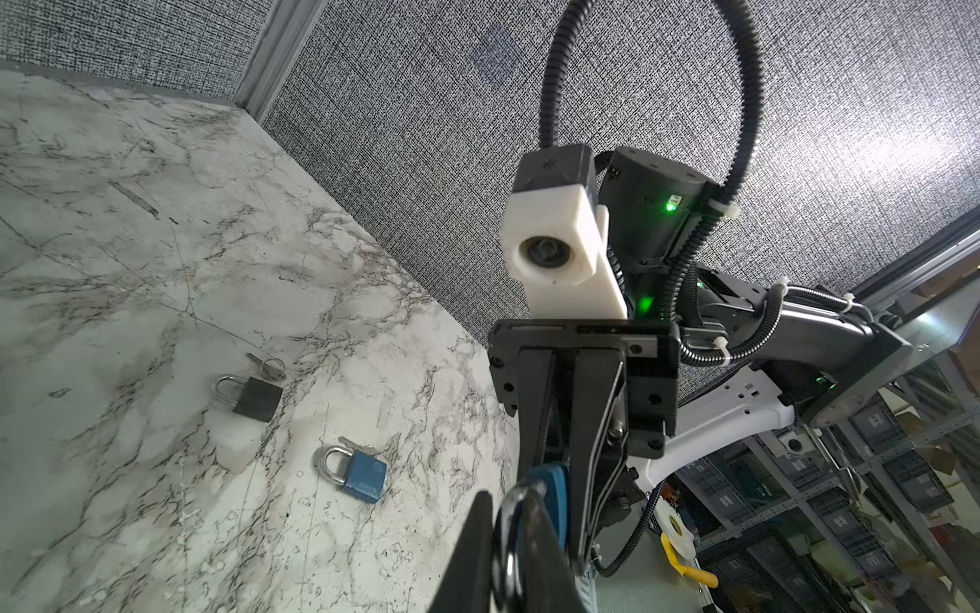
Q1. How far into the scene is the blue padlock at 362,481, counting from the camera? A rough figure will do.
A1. 32 cm

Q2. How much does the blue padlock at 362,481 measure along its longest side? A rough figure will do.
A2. 6 cm

